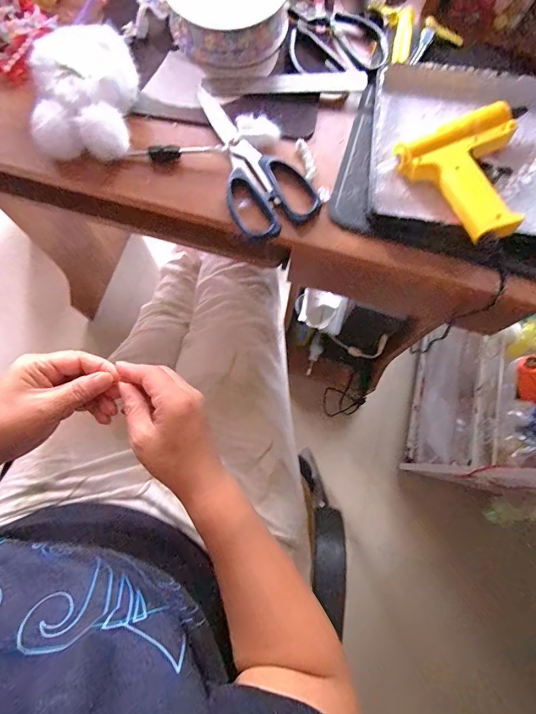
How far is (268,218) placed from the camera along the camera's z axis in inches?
13.57

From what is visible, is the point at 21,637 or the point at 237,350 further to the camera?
the point at 237,350

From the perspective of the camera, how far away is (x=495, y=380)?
65.5 centimetres

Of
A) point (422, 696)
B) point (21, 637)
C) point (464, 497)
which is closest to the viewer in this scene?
point (21, 637)

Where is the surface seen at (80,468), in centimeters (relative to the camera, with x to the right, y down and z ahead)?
(-21.7, 13.0, 42.6)

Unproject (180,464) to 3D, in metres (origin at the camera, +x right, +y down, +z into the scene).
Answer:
(-0.069, 0.085, 0.292)

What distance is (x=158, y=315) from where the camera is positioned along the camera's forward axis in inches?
20.77

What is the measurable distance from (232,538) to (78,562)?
0.111 meters

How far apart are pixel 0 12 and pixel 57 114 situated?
0.149 metres

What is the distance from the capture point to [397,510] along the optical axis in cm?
99.5

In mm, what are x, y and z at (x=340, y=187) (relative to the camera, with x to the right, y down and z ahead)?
(70, -164, 355)

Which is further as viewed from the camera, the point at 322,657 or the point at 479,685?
the point at 479,685

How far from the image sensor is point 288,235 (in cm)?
34.7

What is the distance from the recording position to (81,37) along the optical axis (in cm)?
33.9

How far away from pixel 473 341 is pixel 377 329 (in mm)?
241

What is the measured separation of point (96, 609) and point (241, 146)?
392mm

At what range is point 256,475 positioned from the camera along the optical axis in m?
0.427

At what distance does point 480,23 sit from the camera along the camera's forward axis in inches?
16.24

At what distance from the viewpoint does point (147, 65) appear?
0.384m

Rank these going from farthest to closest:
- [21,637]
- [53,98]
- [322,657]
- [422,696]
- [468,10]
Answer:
[422,696] → [468,10] → [53,98] → [322,657] → [21,637]

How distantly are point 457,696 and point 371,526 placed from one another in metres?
0.488

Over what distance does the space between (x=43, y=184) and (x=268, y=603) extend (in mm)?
445

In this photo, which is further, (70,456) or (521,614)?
(521,614)
